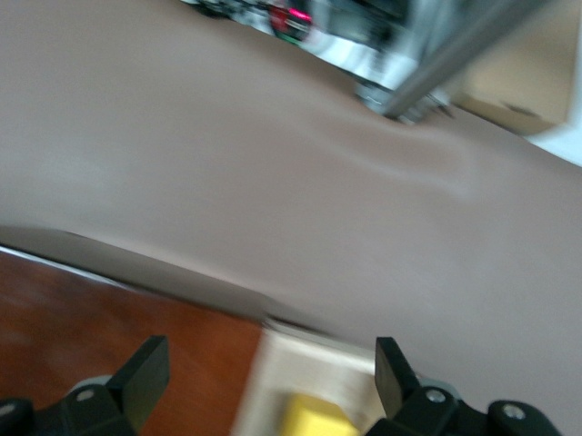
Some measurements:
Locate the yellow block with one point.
(314,419)
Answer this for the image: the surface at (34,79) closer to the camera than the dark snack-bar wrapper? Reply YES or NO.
Not found
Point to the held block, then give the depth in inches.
Not in view
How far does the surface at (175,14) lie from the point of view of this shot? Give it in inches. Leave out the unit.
18.9
